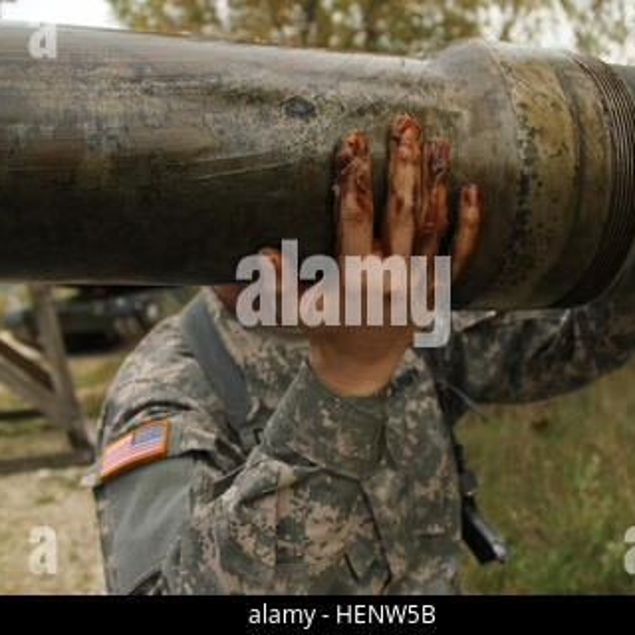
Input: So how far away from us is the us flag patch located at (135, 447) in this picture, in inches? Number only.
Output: 39.8
